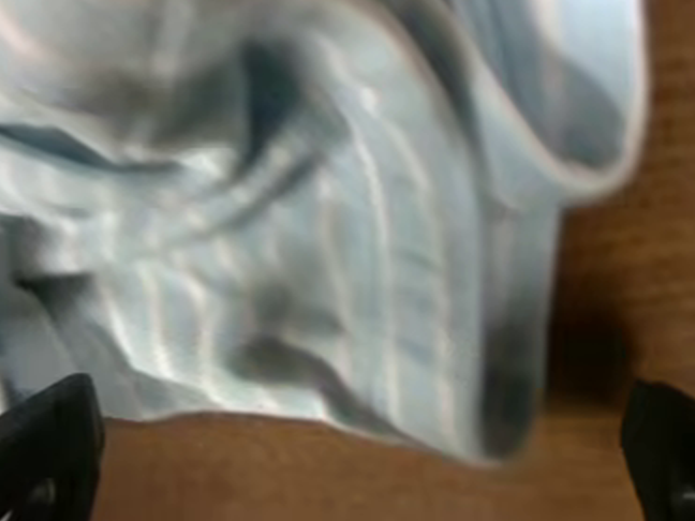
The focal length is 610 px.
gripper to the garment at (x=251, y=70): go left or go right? left
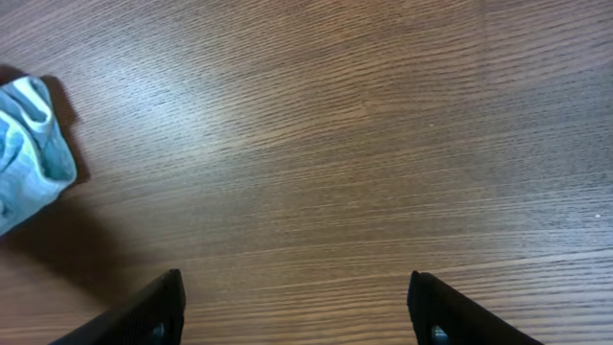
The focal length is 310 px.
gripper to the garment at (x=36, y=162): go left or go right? left
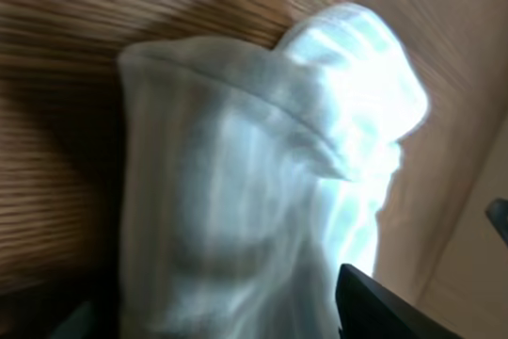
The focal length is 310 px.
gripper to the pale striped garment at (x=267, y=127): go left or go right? right
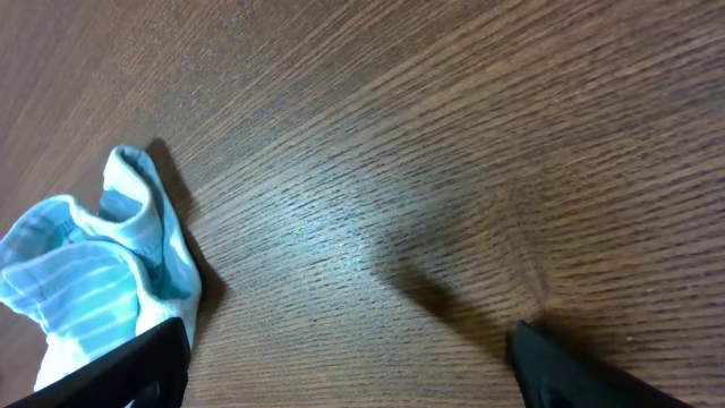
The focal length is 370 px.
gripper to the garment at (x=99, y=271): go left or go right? left
